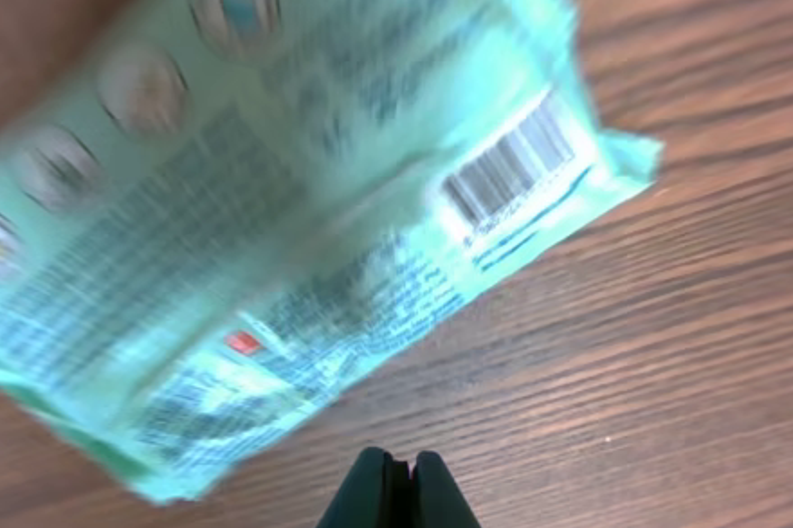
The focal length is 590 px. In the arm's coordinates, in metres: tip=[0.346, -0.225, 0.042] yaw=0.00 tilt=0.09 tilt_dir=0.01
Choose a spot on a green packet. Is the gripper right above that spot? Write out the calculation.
Green packet: at (318, 150)
Going straight down, the gripper lands at: (376, 325)
Offset right in the picture ≈ -0.011 m
Offset up in the picture ≈ 0.045 m
Picture right, in the arm's axes = (cos(yaw), sin(yaw)) = (cos(0.00), sin(0.00)) = (1.000, 0.000)
Picture up, in the arm's axes = (-sin(yaw), cos(yaw)) = (0.000, 1.000)
Move = offset right × picture right + offset up × picture up = -0.011 × (1.000, 0.000) + 0.045 × (0.000, 1.000) = (-0.011, 0.045) m
Target = tip + move = (0.346, -0.225) + (-0.011, 0.045) = (0.335, -0.180) m
Distance to move = √((-0.011)² + 0.045²) = 0.046 m
Lined up (within 0.02 m)? 0.046 ≥ 0.02, so no
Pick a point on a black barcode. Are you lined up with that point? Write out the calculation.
Black barcode: at (530, 152)
Going straight down, the gripper lands at: (376, 325)
Offset right in the picture ≈ 0.026 m
Offset up in the picture ≈ 0.046 m
Picture right, in the arm's axes = (cos(yaw), sin(yaw)) = (cos(0.00), sin(0.00)) = (1.000, 0.000)
Picture up, in the arm's axes = (-sin(yaw), cos(yaw)) = (0.000, 1.000)
Move = offset right × picture right + offset up × picture up = 0.026 × (1.000, 0.000) + 0.046 × (0.000, 1.000) = (0.026, 0.046) m
Target = tip + move = (0.346, -0.225) + (0.026, 0.046) = (0.372, -0.179) m
Distance to move = √(0.026² + 0.046²) = 0.053 m
Lined up (within 0.02 m)? 0.053 ≥ 0.02, so no
